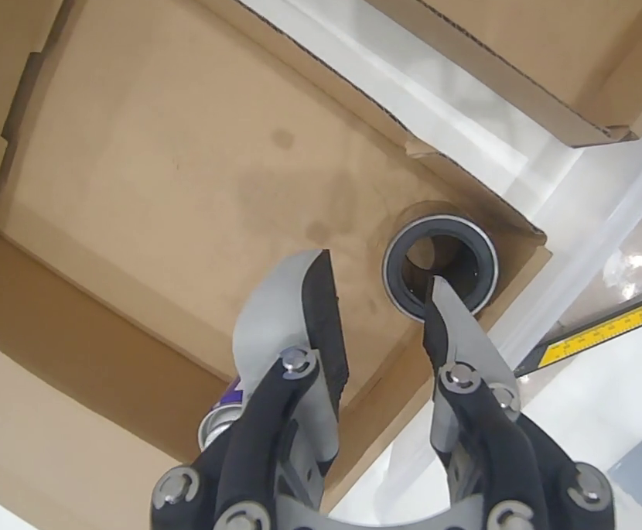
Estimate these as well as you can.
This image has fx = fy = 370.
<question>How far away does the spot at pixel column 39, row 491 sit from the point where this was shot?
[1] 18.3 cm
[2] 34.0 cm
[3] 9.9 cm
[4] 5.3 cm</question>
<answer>[2]</answer>
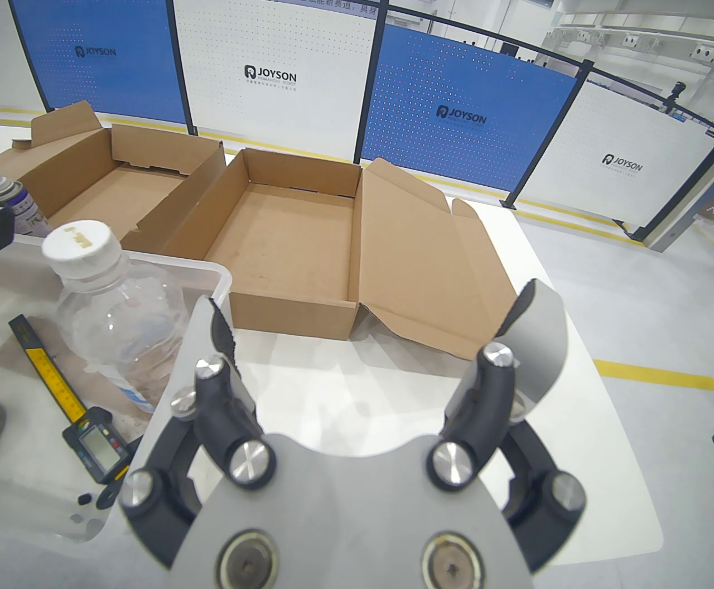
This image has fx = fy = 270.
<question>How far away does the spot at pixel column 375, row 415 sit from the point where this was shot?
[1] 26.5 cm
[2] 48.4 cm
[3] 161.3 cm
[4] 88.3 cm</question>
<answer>[1]</answer>
